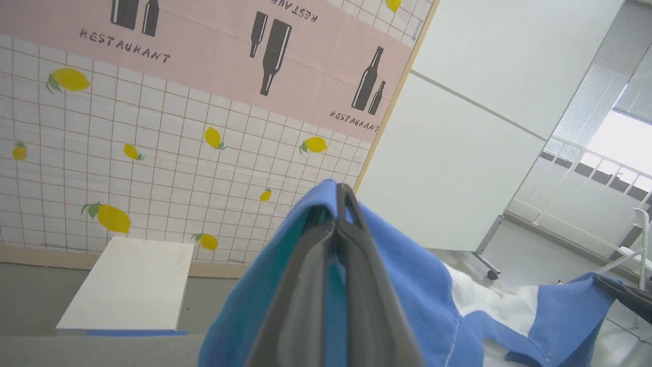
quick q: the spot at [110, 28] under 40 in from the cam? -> yep
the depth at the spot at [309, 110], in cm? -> about 72.8 cm
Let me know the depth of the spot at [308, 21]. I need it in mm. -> about 629 mm
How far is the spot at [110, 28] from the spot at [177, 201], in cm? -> about 44.4 cm
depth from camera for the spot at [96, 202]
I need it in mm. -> about 662 mm
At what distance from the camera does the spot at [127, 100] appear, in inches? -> about 23.1 in
